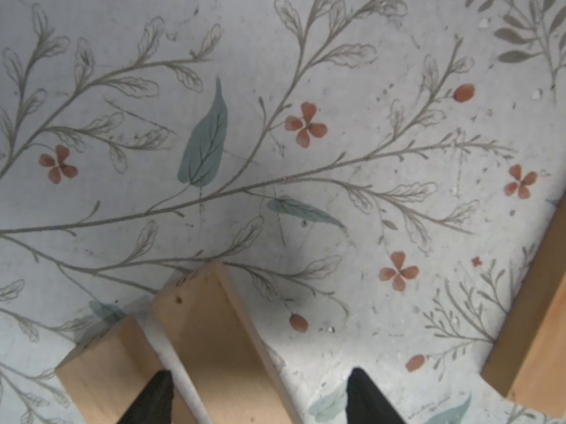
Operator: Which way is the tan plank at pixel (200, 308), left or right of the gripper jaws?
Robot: left
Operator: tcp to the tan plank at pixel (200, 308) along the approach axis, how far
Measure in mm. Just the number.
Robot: 14
